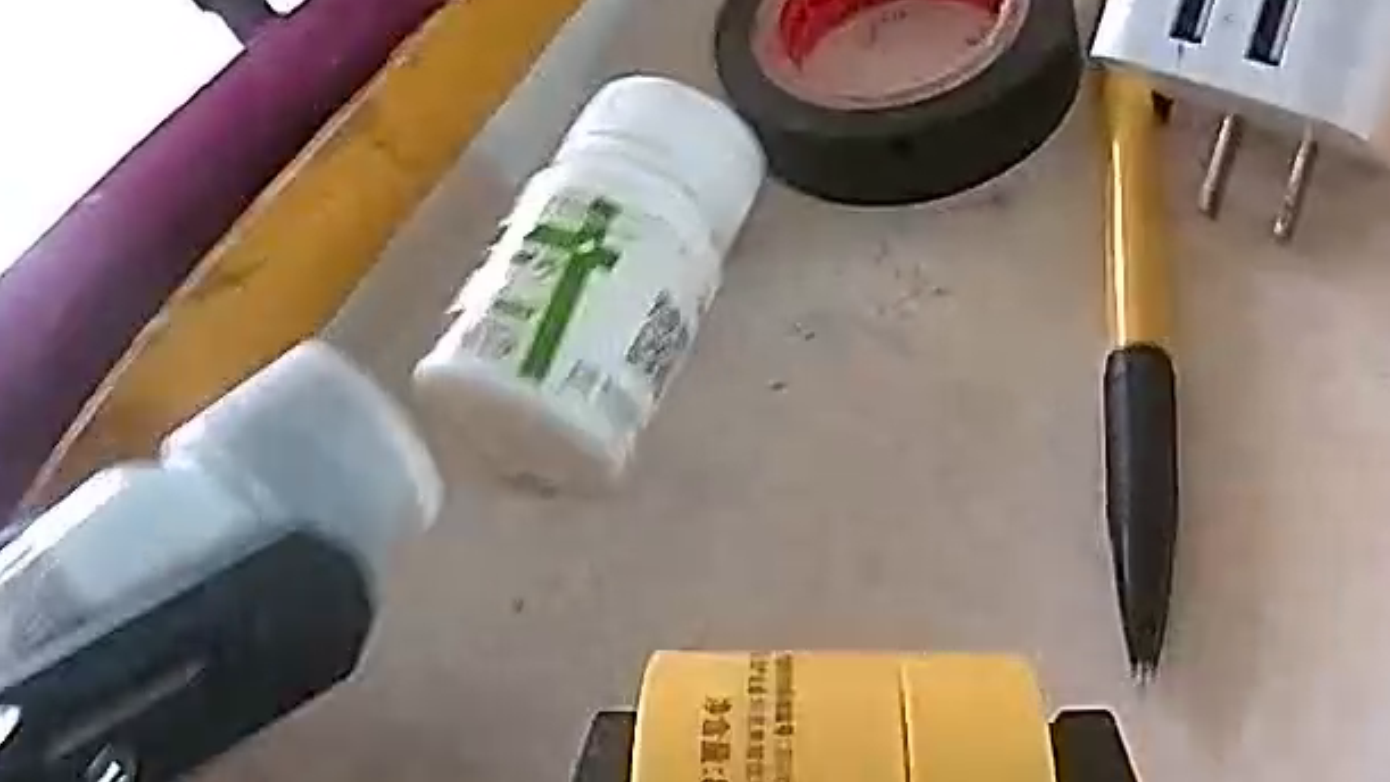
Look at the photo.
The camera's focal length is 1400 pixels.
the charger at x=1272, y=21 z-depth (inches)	6.5
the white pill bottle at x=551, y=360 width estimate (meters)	0.031
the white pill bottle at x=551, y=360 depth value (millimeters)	181
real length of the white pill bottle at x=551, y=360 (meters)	0.063
